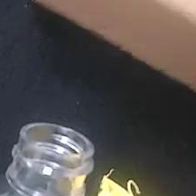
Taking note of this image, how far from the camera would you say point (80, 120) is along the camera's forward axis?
0.585 feet

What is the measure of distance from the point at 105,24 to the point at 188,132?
62 mm

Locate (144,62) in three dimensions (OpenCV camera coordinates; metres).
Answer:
(0.020, -0.016, 0.189)

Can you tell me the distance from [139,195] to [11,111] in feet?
0.22

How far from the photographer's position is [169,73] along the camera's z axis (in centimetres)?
18.8

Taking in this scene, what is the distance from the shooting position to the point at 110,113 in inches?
7.18

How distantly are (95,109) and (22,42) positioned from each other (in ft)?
0.14

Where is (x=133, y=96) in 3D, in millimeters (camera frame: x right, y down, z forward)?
(16, -1, 186)

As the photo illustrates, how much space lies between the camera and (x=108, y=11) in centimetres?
16.0

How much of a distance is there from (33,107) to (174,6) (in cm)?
7.0

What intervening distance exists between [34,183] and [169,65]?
0.307ft

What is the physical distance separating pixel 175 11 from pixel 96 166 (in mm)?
73

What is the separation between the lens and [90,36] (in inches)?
7.28

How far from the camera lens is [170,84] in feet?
0.63

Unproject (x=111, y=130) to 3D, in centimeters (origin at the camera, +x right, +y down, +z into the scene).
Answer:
(0.6, 1.4, 18.2)

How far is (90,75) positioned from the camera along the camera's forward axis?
18.3 centimetres

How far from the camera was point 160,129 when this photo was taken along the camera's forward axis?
0.19 m

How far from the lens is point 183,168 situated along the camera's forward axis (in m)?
0.19
